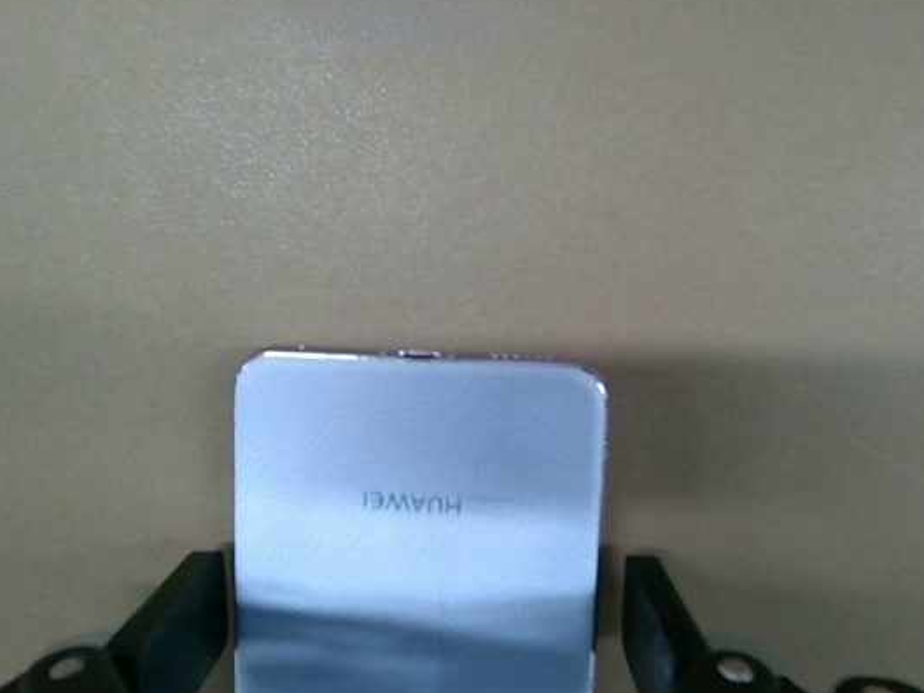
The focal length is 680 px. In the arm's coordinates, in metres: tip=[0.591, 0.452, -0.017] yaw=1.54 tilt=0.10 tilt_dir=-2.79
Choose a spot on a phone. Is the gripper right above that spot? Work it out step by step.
Phone: pixel (420, 517)
Spot straight below the gripper: (432, 572)
Gap right in the image ≈ 0.001 m
Gap up in the image ≈ 0.022 m
Image right, in the arm's axes = (cos(yaw), sin(yaw)) = (cos(1.54), sin(1.54)) = (0.031, 1.000)
Image up, in the arm's axes = (-sin(yaw), cos(yaw)) = (-1.000, 0.031)
Move = gap right × image right + gap up × image up = 0.001 × (0.031, 1.000) + 0.022 × (-1.000, 0.031) = (-0.022, 0.002) m
New position = tip + move = (0.591, 0.452) + (-0.022, 0.002) = (0.569, 0.454) m
Length of the move = √((-0.022)² + 0.002²) = 0.022 m
Lined up (within 0.02 m)? 0.022 ≥ 0.02, so no
